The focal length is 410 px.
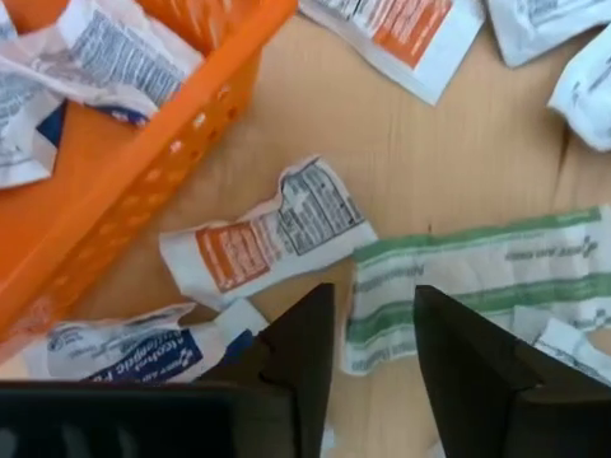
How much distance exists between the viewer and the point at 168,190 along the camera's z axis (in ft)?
0.356

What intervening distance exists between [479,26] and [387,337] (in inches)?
3.58

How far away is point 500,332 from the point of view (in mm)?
76

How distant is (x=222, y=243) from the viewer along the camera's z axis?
112mm

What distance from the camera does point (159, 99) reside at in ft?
0.355

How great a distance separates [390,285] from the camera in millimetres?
113

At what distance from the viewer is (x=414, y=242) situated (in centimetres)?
11.4

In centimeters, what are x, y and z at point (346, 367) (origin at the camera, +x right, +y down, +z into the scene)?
(1.2, 3.8, 11.3)

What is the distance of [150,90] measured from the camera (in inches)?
4.28

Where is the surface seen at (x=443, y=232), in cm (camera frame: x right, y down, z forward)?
(3.9, 0.1, 11.4)

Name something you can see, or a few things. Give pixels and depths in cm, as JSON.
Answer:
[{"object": "green-striped packet", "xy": [489, 270], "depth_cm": 11.0}]

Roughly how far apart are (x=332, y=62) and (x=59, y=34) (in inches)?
2.86

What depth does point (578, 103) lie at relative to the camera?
107mm

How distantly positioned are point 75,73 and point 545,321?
0.461ft

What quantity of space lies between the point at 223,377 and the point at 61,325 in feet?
0.248
